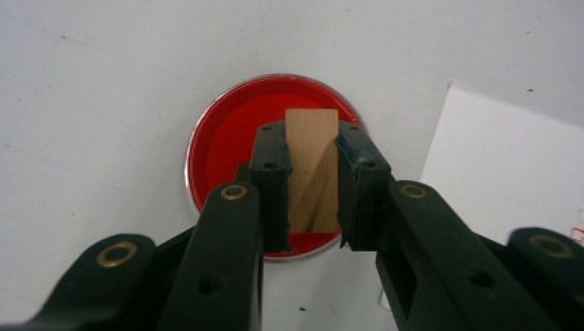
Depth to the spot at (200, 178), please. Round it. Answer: 13 centimeters
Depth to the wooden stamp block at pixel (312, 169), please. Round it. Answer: 10 centimeters
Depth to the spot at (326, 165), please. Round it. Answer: 10 centimeters
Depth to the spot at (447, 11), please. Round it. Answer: 15 centimeters
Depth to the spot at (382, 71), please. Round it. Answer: 14 centimeters
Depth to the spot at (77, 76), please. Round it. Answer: 15 centimeters
